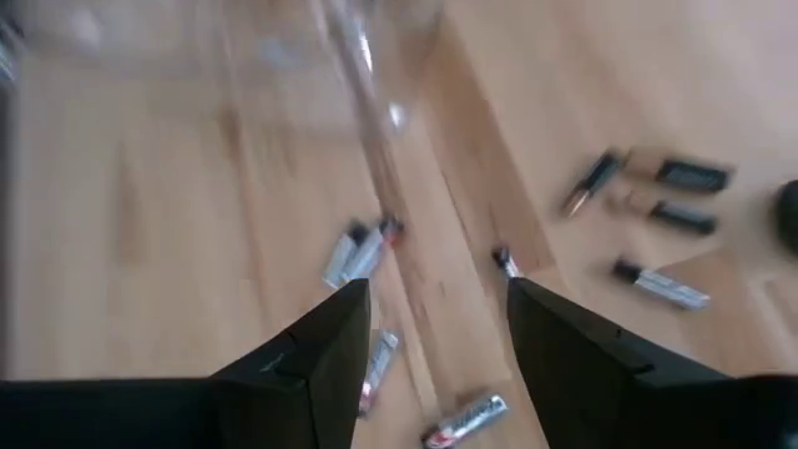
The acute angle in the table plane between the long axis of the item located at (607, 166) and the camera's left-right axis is 46°.
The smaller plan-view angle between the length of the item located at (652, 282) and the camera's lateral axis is 28°.
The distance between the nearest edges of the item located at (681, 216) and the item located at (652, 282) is 1.1 inches.
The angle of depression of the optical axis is 69°.
